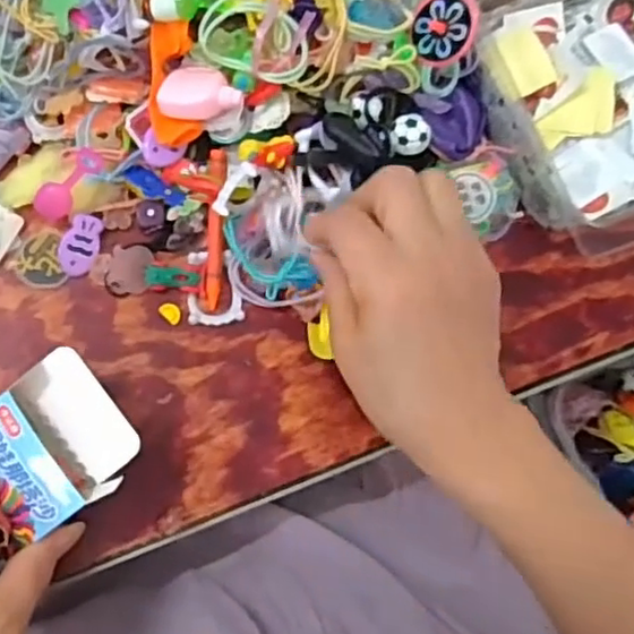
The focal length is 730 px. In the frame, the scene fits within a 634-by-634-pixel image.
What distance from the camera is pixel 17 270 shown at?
39.3 centimetres

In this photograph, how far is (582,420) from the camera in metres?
0.69

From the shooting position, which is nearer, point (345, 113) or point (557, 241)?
point (345, 113)

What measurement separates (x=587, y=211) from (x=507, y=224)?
4.1 cm

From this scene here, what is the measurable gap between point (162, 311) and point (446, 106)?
19.8 centimetres

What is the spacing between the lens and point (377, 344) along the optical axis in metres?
0.33

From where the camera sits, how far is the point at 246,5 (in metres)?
0.37

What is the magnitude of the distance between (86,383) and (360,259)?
14.4 centimetres

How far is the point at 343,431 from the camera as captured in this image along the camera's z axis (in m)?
0.42

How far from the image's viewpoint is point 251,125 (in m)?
0.40

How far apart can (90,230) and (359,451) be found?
19.4cm

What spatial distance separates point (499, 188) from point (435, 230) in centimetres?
10.2

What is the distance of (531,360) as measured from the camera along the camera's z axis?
45.0 centimetres

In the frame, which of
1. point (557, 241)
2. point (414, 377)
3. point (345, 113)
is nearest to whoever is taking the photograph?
point (414, 377)

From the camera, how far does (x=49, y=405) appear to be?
1.146 ft

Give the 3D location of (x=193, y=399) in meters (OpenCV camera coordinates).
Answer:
(-0.070, 0.045, 0.404)

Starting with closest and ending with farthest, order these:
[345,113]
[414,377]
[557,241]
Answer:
[414,377] < [345,113] < [557,241]

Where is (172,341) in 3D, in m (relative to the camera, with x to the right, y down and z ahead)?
(-0.082, 0.013, 0.406)

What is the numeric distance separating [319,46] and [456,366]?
184 mm

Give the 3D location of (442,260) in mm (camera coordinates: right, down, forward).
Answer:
(52, -25, 335)

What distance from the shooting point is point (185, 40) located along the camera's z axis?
37.6 cm
